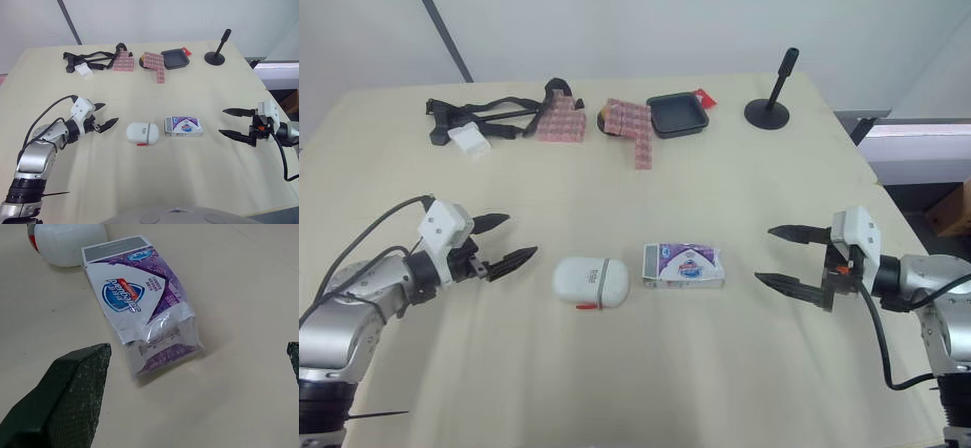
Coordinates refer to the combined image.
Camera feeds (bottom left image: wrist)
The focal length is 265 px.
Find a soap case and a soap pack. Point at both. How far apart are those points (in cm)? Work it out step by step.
Soap case: pixel (66, 226), depth: about 23.6 cm
Soap pack: pixel (144, 304), depth: about 18.0 cm
Gap across the image: about 10.8 cm
Depth gap = 23.6 - 18.0 = 5.6 cm
Total distance = sqrt(gap across the image^2 + depth gap^2) = sqrt(10.8^2 + 5.6^2) = 12.2 cm
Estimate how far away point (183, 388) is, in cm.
18.1
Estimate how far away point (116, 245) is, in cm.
22.7
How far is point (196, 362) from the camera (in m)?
0.195
